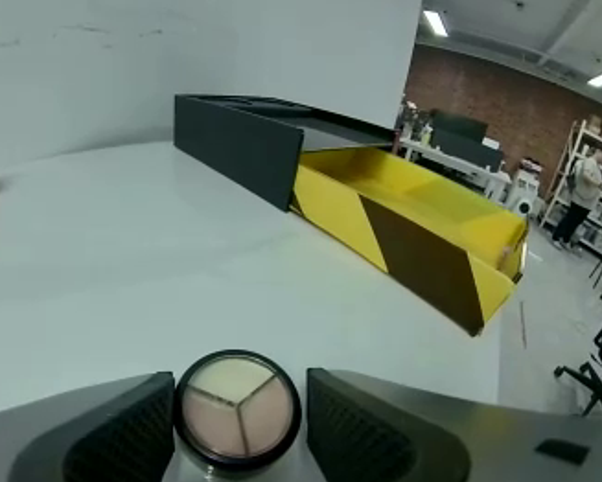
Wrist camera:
<question>Measure how far the small round makeup compact located at (x=234, y=411) and the spot at pixel (x=334, y=175) are from each other. Use cm.</question>
<answer>~34.9cm</answer>
<question>How far does the camera sit from the small round makeup compact located at (x=234, y=411) in cm?</question>
<answer>Depth: 8.7cm.</answer>
<question>What depth does the camera see the spot at pixel (x=334, y=175) at in cm?</question>
<answer>Looks like 39.2cm.</answer>
<question>Distance of the spot at pixel (x=30, y=306) from the lens in cm?</question>
<answer>10.9cm, roughly.</answer>
<question>Find the depth of the spot at pixel (x=179, y=322). Use cm.</question>
<answer>13.7cm from the camera.</answer>
<question>How far back from the lens is the spot at pixel (x=385, y=74) in cm?</question>
<answer>Close to 121.1cm.</answer>
<question>If I'm looking through this camera, how far away is the spot at pixel (x=486, y=177) in cm?</question>
<answer>That's 309.6cm.</answer>
<question>The spot at pixel (x=273, y=17) is how far from the camera in cm?</question>
<answer>That's 51.5cm.</answer>
